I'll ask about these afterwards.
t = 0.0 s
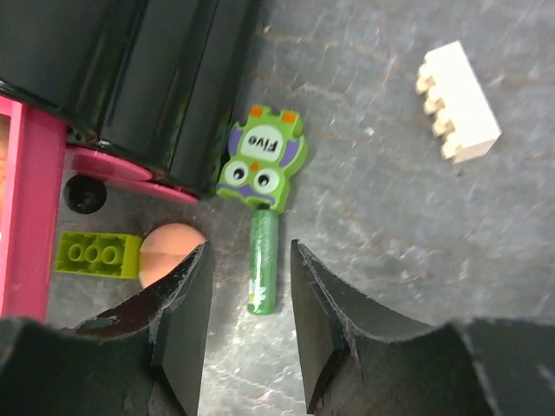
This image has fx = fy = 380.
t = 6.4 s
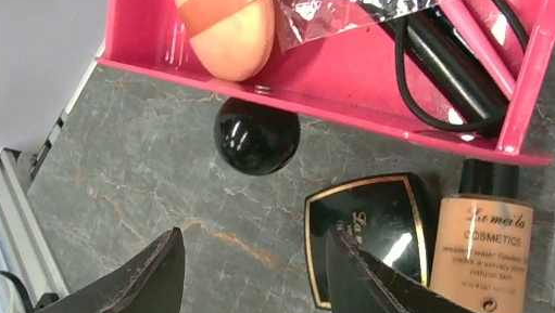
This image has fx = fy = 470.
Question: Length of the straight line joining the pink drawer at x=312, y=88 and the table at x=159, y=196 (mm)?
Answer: Around 224 millimeters.

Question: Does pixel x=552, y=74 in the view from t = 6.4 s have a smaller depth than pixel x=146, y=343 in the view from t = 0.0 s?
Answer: No.

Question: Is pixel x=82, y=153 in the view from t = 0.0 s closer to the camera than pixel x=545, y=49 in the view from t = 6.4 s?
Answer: No.

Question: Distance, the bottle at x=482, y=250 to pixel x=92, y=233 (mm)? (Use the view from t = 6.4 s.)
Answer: Around 325 millimeters.

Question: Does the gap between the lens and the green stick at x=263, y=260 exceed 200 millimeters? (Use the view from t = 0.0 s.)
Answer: Yes.

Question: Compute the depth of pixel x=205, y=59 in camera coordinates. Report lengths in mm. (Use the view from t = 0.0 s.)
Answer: Around 226 millimeters.

